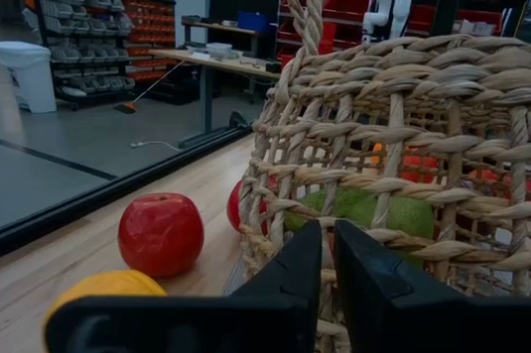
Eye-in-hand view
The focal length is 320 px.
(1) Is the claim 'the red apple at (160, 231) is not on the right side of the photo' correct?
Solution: yes
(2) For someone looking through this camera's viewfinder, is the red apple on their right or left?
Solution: left
